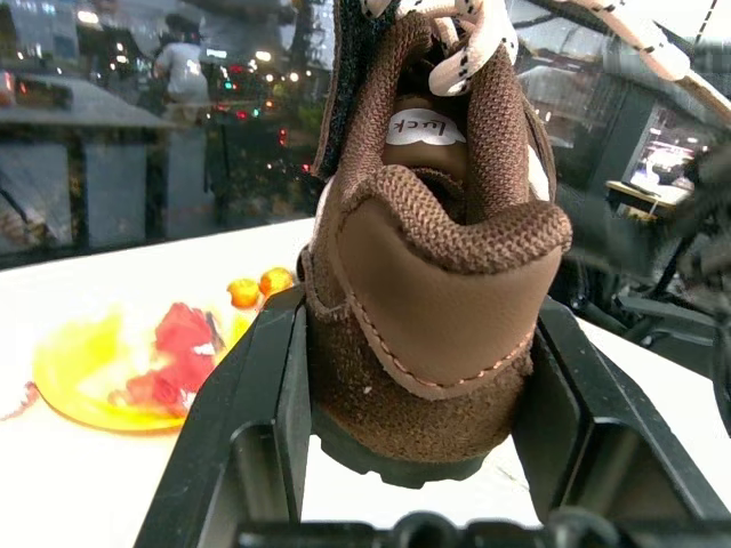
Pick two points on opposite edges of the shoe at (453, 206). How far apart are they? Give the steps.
True size: about 8.3 cm
Opposite edges: (359, 472), (508, 55)
Size in pixels = sqrt((508 - 359)^2 + (472 - 55)^2) = 443 px
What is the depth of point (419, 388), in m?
0.069
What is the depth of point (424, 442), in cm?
7.6
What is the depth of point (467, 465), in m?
0.083
